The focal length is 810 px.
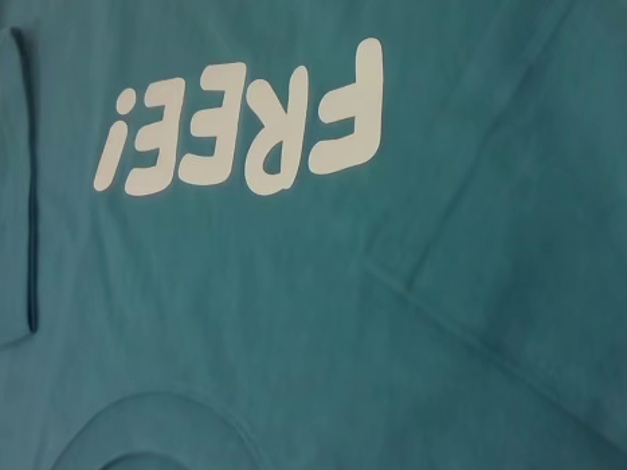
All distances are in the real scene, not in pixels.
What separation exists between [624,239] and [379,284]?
8.4cm

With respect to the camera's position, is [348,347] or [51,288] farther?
[51,288]

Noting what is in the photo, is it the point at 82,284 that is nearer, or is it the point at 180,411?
the point at 180,411

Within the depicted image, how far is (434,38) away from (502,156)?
2.11 inches

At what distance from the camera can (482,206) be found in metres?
0.246

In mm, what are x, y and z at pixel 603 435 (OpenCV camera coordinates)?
(74, 51, 206)

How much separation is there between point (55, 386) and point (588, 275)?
0.262 m

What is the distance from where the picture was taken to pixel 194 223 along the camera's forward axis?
34.1cm

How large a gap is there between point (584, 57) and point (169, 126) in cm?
19.7

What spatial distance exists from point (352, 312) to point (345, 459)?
0.154ft

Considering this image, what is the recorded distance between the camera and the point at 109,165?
39.3cm

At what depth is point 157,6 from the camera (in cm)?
39.4

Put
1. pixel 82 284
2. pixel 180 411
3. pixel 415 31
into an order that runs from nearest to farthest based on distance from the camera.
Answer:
pixel 415 31 < pixel 180 411 < pixel 82 284

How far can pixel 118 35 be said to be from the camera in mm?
412

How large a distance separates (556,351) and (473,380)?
0.028 m

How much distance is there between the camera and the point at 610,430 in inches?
8.09

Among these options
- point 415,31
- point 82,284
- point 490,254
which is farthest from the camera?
point 82,284

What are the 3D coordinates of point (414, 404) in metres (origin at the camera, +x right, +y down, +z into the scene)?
(0.031, 0.052, 0.248)

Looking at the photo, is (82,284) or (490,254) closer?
(490,254)

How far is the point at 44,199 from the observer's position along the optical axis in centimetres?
42.7

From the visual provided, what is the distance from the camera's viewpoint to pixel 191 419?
31.6 centimetres

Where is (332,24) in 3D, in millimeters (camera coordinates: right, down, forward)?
(7, -80, 308)

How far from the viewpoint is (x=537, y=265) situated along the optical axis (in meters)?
0.229
